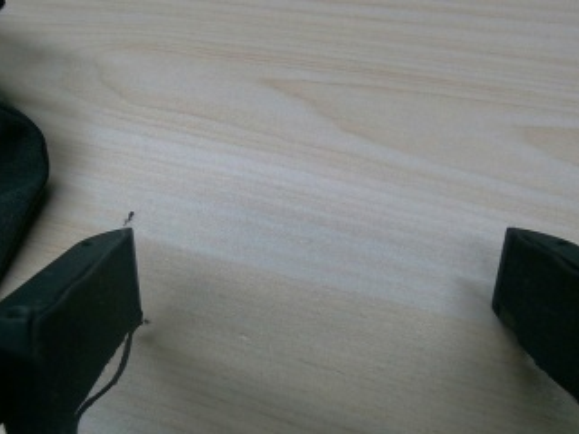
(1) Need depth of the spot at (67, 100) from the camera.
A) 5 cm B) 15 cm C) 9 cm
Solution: B
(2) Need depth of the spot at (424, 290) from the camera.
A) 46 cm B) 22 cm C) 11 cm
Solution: C
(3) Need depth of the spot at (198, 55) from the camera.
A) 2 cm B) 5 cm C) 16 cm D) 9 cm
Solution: C
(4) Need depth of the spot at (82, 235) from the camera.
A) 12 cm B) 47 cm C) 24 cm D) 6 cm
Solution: A
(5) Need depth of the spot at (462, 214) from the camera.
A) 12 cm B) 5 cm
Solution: A
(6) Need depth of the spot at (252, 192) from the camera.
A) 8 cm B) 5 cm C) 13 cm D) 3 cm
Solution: C
